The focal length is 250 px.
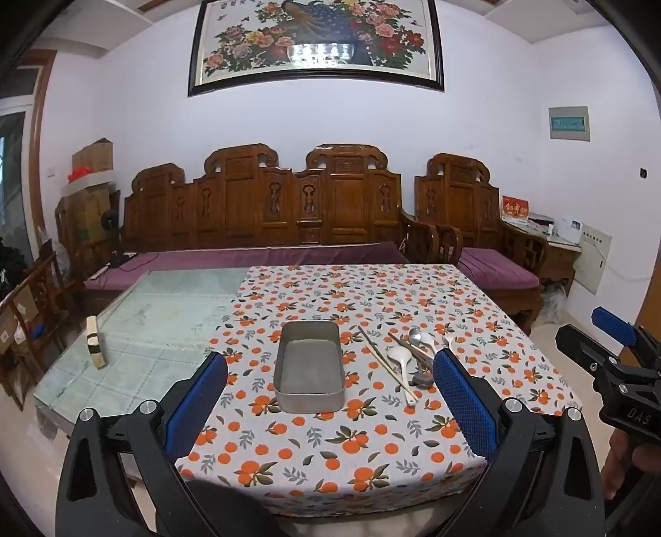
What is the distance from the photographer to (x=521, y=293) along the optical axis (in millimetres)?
1118

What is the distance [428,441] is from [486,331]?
0.392 meters

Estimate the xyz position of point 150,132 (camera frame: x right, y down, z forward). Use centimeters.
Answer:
(-138.2, -114.8, 134.2)

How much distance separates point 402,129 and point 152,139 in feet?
6.095

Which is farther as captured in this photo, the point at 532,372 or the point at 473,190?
the point at 473,190

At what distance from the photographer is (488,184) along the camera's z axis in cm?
151.9

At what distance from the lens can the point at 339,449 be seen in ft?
1.090

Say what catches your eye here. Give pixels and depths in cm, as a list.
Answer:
- orange-fruit patterned tablecloth (330, 450): 33.0 cm

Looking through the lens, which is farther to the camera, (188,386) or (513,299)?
(513,299)

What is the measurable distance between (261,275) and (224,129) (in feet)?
4.019

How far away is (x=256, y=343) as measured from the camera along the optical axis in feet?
1.865

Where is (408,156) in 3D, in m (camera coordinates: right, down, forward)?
(0.529, -0.842, 1.511)

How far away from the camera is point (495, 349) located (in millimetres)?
519

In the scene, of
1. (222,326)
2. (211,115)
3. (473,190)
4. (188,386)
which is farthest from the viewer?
(473,190)

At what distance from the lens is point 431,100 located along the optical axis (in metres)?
1.333

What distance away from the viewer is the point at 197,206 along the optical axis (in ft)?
5.044

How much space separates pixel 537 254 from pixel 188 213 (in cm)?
231.6

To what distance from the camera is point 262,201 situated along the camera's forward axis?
1.550 meters
